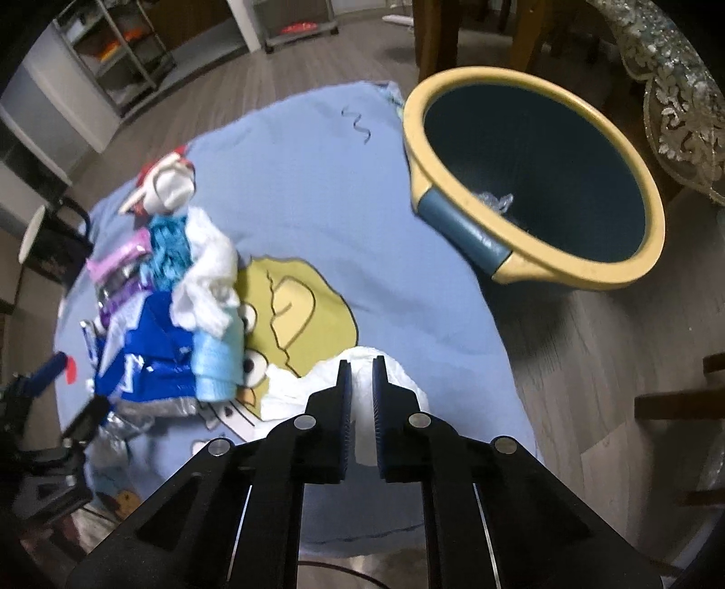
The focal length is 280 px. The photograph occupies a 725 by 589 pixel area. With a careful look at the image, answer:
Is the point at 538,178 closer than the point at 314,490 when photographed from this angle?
No

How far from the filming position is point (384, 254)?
177 mm

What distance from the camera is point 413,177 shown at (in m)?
0.18

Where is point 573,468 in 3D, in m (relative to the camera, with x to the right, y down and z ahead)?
(0.341, 0.276, 0.291)

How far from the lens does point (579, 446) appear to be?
11.89 inches

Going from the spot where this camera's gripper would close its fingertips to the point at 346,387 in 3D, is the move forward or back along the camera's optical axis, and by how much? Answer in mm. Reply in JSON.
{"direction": "back", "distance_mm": 27}

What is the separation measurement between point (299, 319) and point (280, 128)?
20.4cm

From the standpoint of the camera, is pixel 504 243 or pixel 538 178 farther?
pixel 538 178

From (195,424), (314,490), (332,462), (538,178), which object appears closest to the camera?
(332,462)

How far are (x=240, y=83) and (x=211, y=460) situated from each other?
1.22m

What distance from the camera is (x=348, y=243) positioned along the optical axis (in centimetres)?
18.3

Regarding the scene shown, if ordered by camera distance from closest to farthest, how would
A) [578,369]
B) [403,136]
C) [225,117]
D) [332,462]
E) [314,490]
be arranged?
[332,462] < [314,490] < [403,136] < [578,369] < [225,117]

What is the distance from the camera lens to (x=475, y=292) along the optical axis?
0.533ft

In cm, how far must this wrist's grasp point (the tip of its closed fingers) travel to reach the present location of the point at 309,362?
5.3

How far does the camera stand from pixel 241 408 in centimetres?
16.4

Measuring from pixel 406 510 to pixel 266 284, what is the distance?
176 millimetres

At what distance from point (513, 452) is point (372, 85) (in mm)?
361

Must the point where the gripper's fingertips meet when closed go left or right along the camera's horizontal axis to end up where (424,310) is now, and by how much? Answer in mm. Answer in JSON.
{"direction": "right", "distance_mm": 35}

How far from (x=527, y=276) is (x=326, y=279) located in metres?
0.13

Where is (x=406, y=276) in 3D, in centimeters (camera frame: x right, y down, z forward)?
(2.6, -1.4, 16.9)

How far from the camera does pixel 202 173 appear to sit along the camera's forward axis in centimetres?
24.3

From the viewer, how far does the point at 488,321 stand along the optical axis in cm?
15.7

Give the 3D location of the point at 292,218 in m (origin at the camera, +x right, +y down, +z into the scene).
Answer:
(-0.054, -0.061, 0.199)

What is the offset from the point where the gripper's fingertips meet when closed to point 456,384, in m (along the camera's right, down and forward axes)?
(0.052, 0.012, 0.018)

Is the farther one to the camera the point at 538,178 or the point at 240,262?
the point at 538,178

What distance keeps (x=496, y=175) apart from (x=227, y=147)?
35.6cm

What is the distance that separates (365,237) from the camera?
183mm
